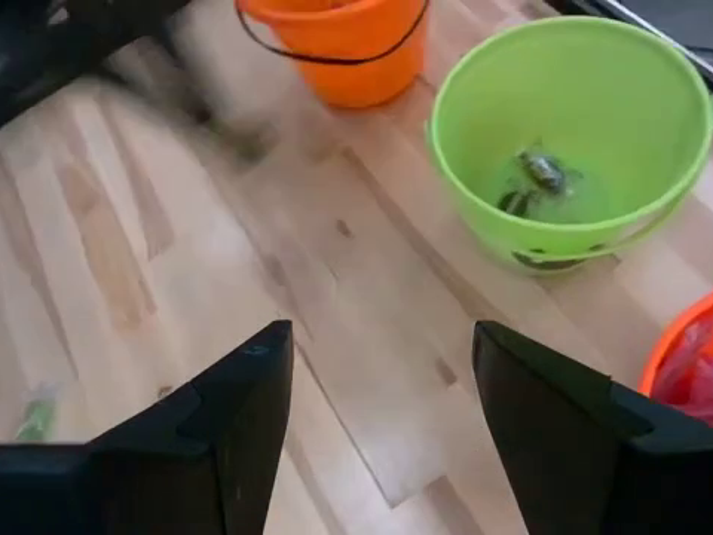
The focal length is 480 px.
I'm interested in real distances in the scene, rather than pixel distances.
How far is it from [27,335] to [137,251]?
126 millimetres

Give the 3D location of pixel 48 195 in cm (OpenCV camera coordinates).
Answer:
(-32.4, -7.6, 49.9)

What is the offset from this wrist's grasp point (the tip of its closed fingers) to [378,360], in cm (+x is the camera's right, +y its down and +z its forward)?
(0.7, 5.0, 25.1)

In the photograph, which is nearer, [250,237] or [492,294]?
[492,294]

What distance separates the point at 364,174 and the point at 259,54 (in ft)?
0.653

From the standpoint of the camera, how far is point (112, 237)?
0.458 meters

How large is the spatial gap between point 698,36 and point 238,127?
4.835 feet

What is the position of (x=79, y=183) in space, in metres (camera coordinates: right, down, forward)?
(-0.287, -0.087, 0.494)

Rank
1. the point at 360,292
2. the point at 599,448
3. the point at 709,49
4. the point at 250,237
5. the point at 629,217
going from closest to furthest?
the point at 599,448 < the point at 629,217 < the point at 360,292 < the point at 250,237 < the point at 709,49

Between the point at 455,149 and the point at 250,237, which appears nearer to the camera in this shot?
the point at 455,149

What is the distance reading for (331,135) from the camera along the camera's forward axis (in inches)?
17.54

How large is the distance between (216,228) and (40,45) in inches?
10.36

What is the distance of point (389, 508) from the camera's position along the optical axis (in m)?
0.323

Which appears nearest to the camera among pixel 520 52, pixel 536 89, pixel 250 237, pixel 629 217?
pixel 629 217

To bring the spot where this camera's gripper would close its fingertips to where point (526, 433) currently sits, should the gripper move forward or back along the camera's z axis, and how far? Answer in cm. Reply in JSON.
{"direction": "back", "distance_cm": 2.5}

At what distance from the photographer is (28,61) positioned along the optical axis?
17.6 centimetres

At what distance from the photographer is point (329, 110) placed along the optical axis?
1.496 feet

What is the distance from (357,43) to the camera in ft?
1.120

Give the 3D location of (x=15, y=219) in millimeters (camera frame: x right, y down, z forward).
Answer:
(-357, -51, 497)

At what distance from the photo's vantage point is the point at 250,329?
39.2 centimetres

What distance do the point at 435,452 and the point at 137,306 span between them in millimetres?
280

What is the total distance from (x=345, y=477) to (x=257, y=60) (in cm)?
41.1

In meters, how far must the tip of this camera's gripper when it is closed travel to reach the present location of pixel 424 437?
0.248

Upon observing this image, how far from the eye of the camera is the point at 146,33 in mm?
180

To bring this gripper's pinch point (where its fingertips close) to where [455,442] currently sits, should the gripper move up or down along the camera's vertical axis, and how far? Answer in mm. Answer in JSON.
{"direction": "down", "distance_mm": 100}

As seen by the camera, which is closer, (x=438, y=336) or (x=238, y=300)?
(x=438, y=336)

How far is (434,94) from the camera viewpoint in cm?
43.7
